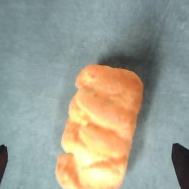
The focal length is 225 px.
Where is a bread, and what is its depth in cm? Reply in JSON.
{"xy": [100, 131], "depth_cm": 15.9}
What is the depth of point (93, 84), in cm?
16.6
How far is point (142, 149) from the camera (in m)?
0.199
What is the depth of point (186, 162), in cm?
10.4
